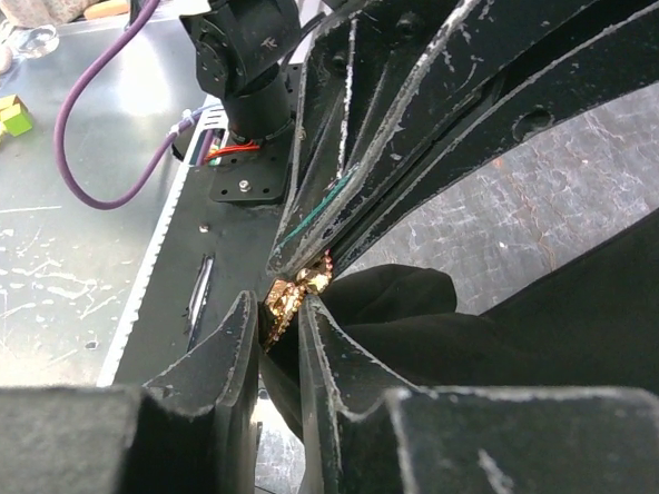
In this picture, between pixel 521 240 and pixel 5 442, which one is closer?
pixel 5 442

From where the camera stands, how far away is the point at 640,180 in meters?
0.382

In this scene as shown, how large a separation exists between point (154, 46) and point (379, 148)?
618 millimetres

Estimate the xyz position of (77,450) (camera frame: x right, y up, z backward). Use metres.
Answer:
(-0.017, -0.013, -0.030)

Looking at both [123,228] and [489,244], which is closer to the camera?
[489,244]

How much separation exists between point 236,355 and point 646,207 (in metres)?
0.376

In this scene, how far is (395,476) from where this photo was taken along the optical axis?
3.8 cm

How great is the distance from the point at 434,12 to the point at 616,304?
0.268 m

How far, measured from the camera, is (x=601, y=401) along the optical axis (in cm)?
3.5

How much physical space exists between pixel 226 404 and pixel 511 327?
0.292m

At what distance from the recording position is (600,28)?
0.108m

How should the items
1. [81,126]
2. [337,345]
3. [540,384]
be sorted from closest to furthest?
[337,345] < [540,384] < [81,126]

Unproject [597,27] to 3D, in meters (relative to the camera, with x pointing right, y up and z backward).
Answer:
(0.057, 0.047, -0.108)

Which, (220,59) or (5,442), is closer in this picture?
(5,442)

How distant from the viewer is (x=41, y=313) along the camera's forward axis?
1.287ft

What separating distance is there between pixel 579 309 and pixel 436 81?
26.5 cm

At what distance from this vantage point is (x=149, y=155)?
49.5cm

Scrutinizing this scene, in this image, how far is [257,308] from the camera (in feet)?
0.423

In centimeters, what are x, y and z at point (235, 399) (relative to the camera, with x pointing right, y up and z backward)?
(-1.4, -2.2, -6.9)

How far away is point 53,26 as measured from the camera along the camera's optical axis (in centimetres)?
70.2

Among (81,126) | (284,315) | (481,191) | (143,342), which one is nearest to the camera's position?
(284,315)

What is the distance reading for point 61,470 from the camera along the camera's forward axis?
2.9 centimetres

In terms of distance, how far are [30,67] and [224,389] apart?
77.1cm
